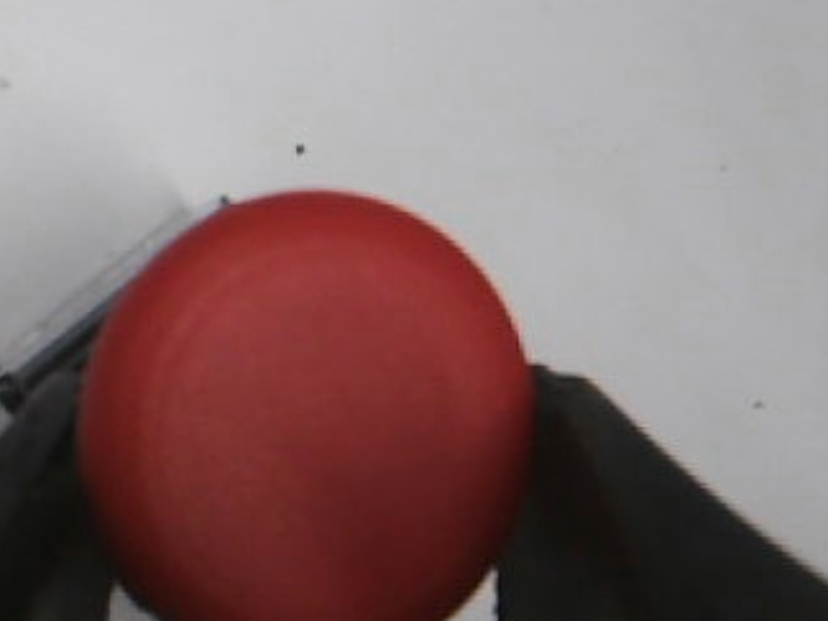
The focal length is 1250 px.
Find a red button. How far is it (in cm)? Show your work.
Pixel: (307, 402)
Edges: (82, 403), (528, 459)
Size in the image = sqrt((528 - 82)**2 + (459 - 403)**2) = 450 px
Physical size ~ 3.8 cm
Depth = focal length * physical size / size in the image = 1250 * 3.8 / 450 = 10.6 cm
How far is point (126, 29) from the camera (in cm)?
17.6
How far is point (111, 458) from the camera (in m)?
0.101
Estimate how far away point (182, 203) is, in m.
0.177
